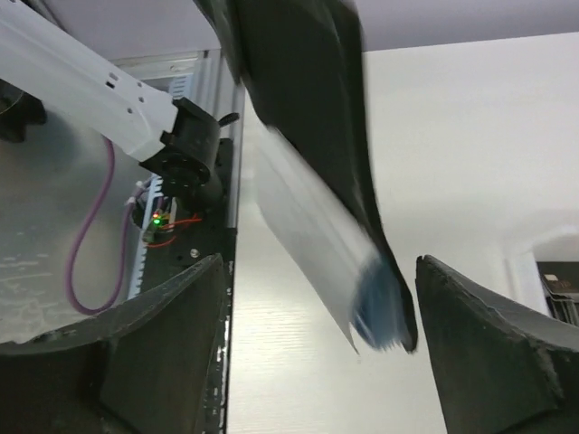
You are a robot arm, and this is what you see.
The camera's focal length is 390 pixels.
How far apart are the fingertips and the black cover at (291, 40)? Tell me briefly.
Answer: About 3.1 inches.
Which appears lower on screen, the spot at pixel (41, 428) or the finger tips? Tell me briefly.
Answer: In the frame, the spot at pixel (41, 428) appears lower than the finger tips.
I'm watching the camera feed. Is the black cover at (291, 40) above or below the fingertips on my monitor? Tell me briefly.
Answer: The black cover at (291, 40) appears above the fingertips in the picture.
